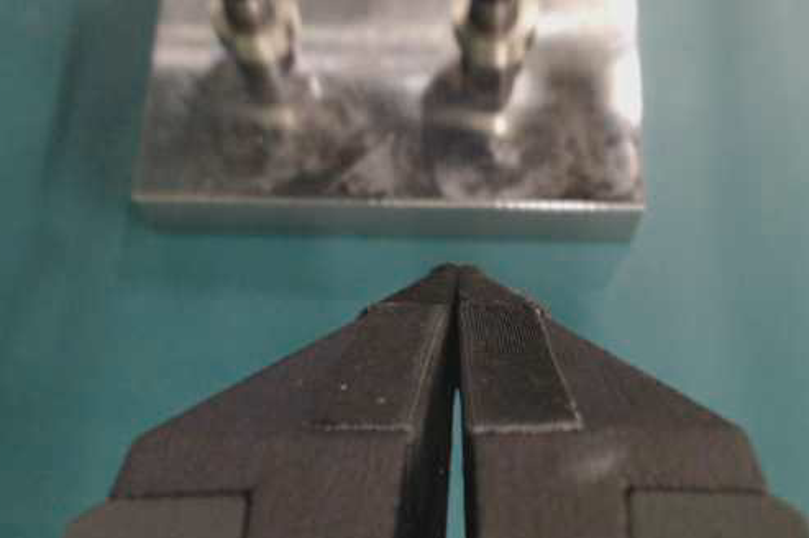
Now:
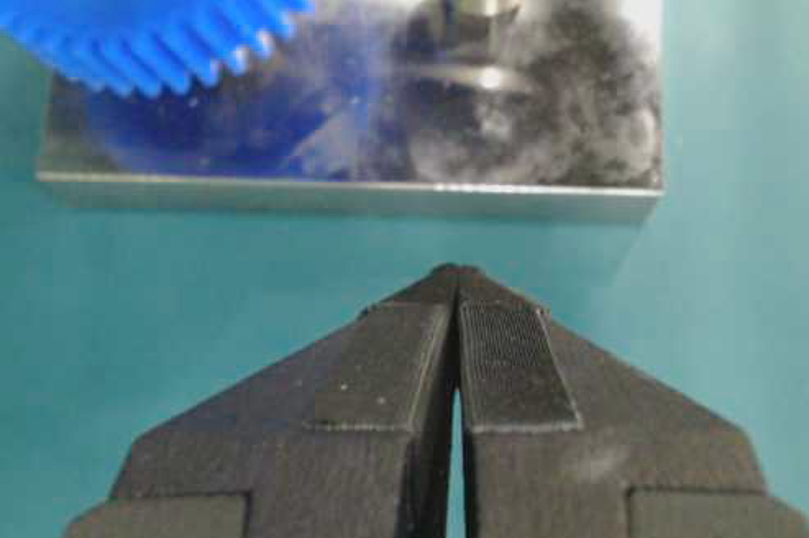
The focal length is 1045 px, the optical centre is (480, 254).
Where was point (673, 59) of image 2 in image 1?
[651, 105]
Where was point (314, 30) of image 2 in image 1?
[358, 83]
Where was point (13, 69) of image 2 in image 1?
[111, 123]
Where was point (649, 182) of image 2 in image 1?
[633, 198]
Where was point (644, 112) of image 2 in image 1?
[627, 143]
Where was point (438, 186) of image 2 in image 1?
[459, 203]
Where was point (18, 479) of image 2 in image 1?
[107, 450]
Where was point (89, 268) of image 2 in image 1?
[169, 279]
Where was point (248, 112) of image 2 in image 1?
[305, 146]
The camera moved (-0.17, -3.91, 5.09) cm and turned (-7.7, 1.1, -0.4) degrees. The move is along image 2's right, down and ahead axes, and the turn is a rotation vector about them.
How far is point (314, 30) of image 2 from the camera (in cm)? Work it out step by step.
Same point in image 1: (358, 83)
Lens distortion: small
Without the rotation = (358, 83) rotated by (7.7, -1.1, 0.4) degrees = (335, -67)
Shift in y = -67 - 30 = -97 px
Pixels from centre = -67 - 254 = -321 px
Depth = (focal length · move down - pixels from centre · move ahead) / shift = (1045 · (-3.91) - (-321) · 5.09) / (-97) = (-4085.95 - (-1633.89)) / (-97) = -2452.06 / (-97) = 25.3 cm
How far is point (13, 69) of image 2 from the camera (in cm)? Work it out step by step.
Same point in image 1: (111, 123)
Lens distortion: small
Without the rotation = (111, 123) rotated by (7.7, -1.1, 0.4) degrees = (79, -27)
Shift in y = -27 - 69 = -96 px
Pixels from centre = -27 - 254 = -281 px
Depth = (focal length · move down - pixels from centre · move ahead) / shift = (1045 · (-3.91) - (-281) · 5.09) / (-96) = (-4085.95 - (-1430.29)) / (-96) = -2655.66 / (-96) = 27.7 cm
